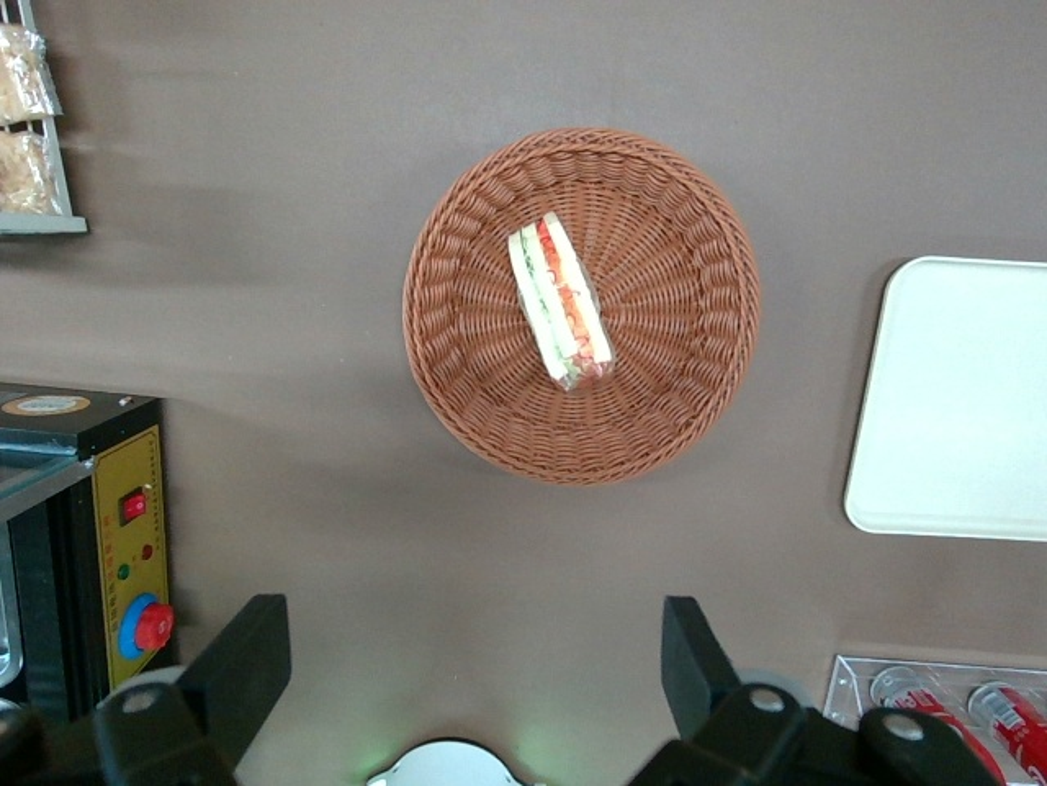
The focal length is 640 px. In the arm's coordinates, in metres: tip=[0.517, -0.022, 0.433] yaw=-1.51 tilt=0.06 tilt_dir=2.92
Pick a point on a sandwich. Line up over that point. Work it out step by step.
Sandwich: at (560, 303)
Going straight down, the gripper lands at: (519, 354)
Gap right in the image ≈ 0.033 m
Gap up in the image ≈ 0.051 m
Image right, in the arm's axes = (cos(yaw), sin(yaw)) = (cos(-1.51), sin(-1.51)) = (0.061, -0.998)
Image up, in the arm's axes = (-sin(yaw), cos(yaw)) = (0.998, 0.061)
Move = gap right × image right + gap up × image up = 0.033 × (0.061, -0.998) + 0.051 × (0.998, 0.061) = (0.053, -0.030) m
Goal = tip + move = (0.517, -0.022) + (0.053, -0.030) = (0.570, -0.052) m
Length of the move = √(0.053² + (-0.030)²) = 0.061 m
Lined up before moving (within 0.02 m)? 0.061 ≥ 0.02, so no
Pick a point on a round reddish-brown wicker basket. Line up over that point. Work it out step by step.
Round reddish-brown wicker basket: at (687, 377)
Going straight down, the gripper lands at: (519, 354)
Gap right in the image ≈ 0.150 m
Gap up in the image ≈ -0.021 m
Image right, in the arm's axes = (cos(yaw), sin(yaw)) = (cos(-1.51), sin(-1.51)) = (0.061, -0.998)
Image up, in the arm's axes = (-sin(yaw), cos(yaw)) = (0.998, 0.061)
Move = gap right × image right + gap up × image up = 0.150 × (0.061, -0.998) + (-0.021) × (0.998, 0.061) = (-0.012, -0.151) m
Goal = tip + move = (0.517, -0.022) + (-0.012, -0.151) = (0.505, -0.173) m
Length of the move = √((-0.012)² + (-0.151)²) = 0.151 m
Lined up before moving (within 0.02 m)? 0.151 ≥ 0.02, so no
